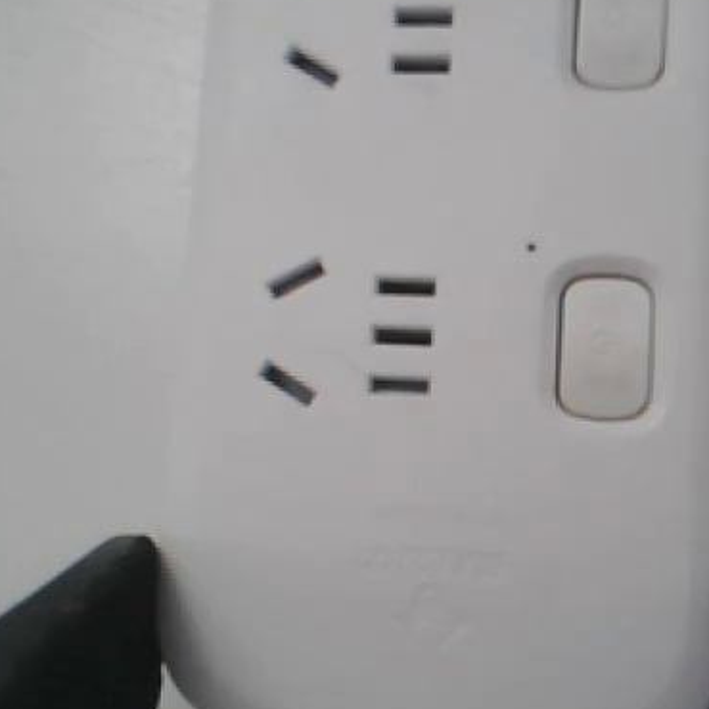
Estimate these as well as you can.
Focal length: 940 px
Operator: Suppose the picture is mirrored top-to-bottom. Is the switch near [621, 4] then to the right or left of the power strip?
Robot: right
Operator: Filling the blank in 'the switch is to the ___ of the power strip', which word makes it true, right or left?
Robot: right
